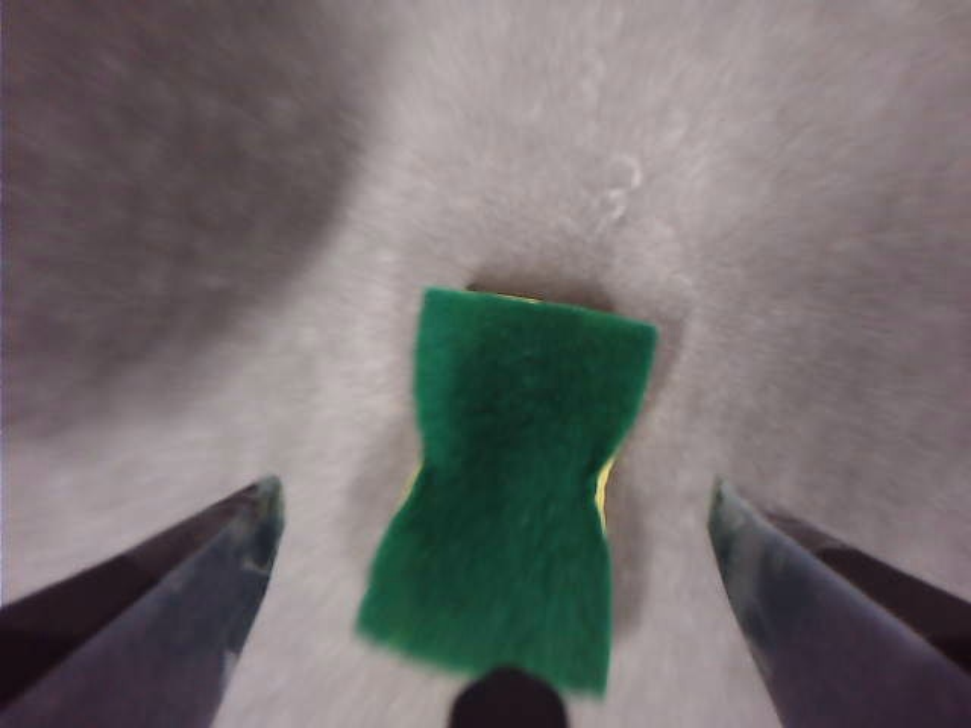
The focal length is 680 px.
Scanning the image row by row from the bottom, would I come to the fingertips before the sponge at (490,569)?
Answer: no
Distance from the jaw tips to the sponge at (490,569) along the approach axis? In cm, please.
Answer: 3.4
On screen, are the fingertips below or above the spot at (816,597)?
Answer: above
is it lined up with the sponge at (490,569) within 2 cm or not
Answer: no
